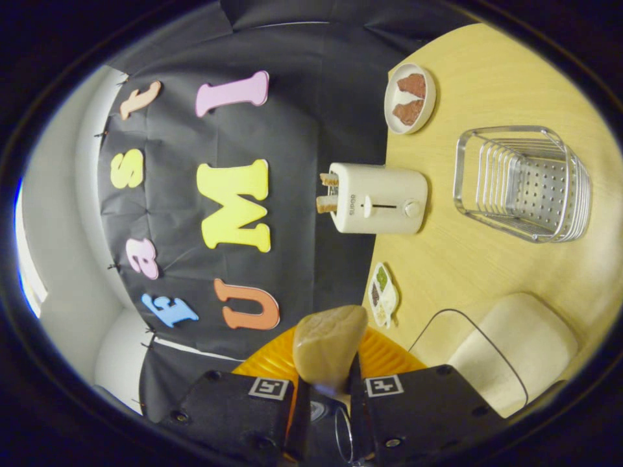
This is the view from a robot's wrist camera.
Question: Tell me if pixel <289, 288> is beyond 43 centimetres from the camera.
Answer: Yes

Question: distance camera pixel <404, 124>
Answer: 38.0 centimetres or so.

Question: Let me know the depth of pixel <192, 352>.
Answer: Looks like 85.7 centimetres.

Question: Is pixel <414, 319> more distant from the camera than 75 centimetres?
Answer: No

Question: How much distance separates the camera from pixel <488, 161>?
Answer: Its depth is about 17.8 centimetres.

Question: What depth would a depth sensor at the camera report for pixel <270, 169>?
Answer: The depth is 67.8 centimetres.

